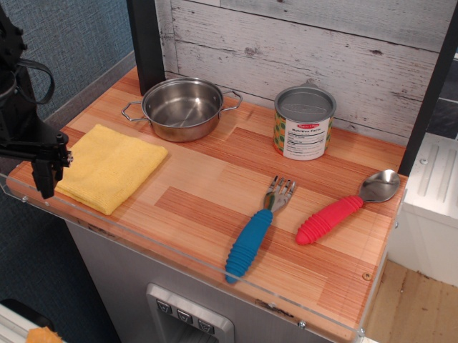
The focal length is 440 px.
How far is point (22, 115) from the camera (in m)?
0.338
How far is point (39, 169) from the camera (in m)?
0.345
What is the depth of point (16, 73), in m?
0.318
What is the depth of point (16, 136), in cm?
33.2
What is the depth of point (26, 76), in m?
0.333
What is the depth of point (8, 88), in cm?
30.1
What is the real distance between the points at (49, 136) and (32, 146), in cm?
2.6
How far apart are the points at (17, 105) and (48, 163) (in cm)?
4.9
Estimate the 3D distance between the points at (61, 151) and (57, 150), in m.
0.009
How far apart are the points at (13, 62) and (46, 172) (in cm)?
9.0
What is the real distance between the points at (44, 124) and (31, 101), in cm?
2.3
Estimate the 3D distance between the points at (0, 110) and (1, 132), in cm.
2.3
